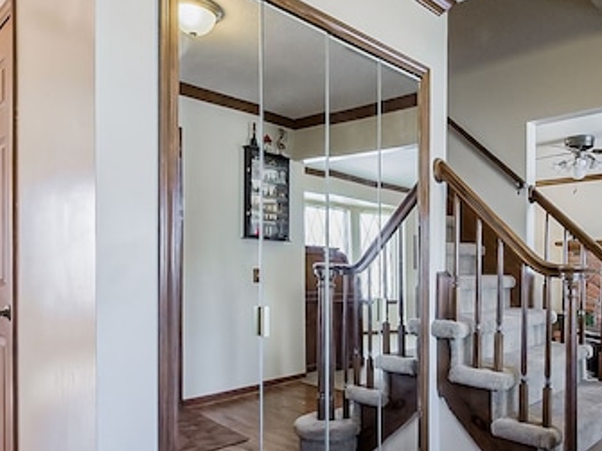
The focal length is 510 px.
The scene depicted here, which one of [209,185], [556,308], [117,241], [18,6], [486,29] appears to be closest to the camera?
[117,241]

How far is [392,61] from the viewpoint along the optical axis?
236 cm

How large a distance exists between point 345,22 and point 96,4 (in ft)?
3.24

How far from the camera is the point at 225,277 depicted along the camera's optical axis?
69.2 inches

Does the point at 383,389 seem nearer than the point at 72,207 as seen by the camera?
No

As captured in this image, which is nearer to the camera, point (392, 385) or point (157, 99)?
point (157, 99)

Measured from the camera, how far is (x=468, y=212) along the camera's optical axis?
278 cm

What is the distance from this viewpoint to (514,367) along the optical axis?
2266mm

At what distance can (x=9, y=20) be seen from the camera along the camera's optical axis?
2.18 metres

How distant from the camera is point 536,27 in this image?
3.39 metres

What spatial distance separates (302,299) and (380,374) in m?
0.62

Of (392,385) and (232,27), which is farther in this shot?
(392,385)

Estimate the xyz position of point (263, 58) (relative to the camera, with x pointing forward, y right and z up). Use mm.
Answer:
(1921, -105, 567)

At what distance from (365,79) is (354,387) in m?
1.33

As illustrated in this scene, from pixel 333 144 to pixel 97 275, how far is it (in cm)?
105

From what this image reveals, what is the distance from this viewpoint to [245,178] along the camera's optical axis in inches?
72.7

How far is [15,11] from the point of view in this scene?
2.15 m

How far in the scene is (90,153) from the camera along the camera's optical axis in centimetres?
150

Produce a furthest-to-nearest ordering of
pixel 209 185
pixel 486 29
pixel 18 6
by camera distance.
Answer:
pixel 486 29, pixel 18 6, pixel 209 185

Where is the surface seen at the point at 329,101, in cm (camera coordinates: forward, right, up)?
(212, 14, 48)

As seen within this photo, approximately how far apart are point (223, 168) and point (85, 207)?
0.45 metres

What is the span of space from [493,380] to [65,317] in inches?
64.6

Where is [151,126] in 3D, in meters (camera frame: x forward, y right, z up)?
(1.58, -0.39, 0.26)
